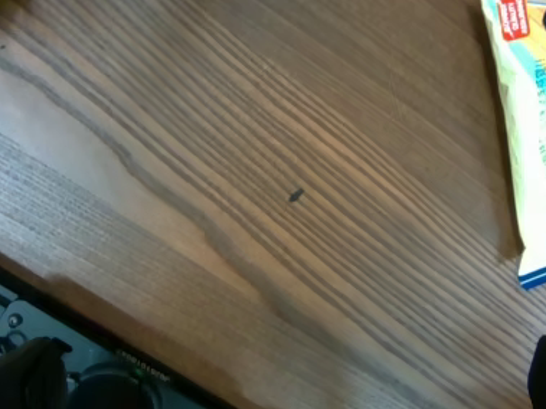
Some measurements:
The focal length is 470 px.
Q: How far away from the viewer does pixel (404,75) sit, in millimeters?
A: 328
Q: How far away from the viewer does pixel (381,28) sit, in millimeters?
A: 321
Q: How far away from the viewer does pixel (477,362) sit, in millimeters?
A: 378
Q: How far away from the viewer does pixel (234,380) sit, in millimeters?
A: 374
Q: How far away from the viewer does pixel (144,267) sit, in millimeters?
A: 352
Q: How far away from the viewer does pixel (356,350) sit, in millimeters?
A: 372
